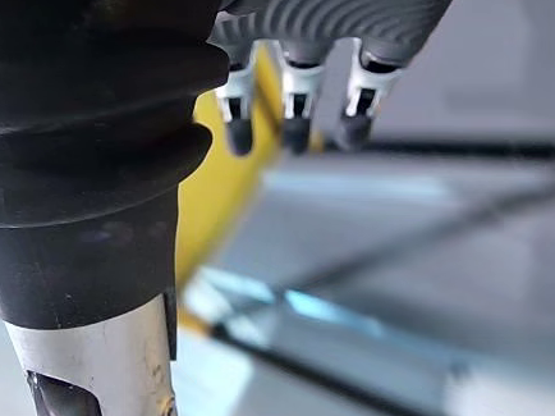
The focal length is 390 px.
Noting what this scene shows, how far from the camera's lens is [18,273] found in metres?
0.06

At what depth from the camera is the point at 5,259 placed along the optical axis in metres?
0.06

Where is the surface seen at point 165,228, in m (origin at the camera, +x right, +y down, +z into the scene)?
(-0.021, 0.004, 0.072)

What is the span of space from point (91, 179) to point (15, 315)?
3.4cm

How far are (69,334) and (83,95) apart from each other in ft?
0.16

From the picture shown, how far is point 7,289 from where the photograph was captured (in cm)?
6.4

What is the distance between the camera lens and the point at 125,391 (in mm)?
83

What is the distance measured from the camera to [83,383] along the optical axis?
7.7cm

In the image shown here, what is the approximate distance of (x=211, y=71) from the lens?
0.06m

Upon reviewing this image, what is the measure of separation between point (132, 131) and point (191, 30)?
1.7 centimetres

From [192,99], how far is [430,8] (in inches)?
2.27

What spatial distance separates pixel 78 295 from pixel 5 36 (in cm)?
4.4

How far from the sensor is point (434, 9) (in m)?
0.09

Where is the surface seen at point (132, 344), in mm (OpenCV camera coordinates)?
(-30, 29, 78)

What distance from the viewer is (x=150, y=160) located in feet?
0.20

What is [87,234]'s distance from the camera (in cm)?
6.1

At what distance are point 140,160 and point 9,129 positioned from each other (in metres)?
0.02

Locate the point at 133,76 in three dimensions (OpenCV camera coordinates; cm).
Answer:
(-1.9, -1.7, 4.9)
